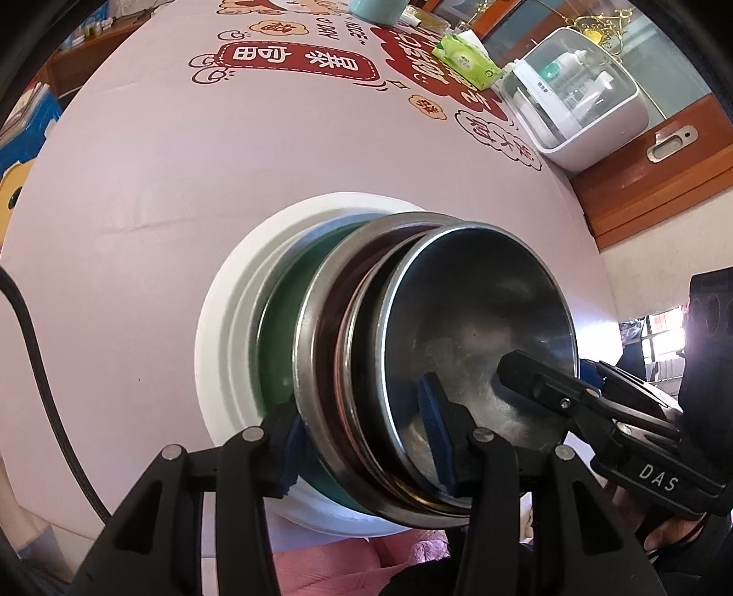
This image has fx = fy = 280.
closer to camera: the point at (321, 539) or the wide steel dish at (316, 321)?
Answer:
The wide steel dish at (316, 321).
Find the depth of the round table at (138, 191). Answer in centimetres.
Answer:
14.3 centimeters.
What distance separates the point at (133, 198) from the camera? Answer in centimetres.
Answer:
14.1 centimeters.
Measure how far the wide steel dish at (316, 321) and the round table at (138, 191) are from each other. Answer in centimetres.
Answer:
17.7 centimeters.
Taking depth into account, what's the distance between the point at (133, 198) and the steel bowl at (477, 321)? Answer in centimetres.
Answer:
23.8 centimeters.
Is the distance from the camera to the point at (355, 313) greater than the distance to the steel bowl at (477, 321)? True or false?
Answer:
False.
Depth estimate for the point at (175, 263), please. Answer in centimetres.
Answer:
14.6 centimeters.
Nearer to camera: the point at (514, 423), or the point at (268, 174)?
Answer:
The point at (514, 423).
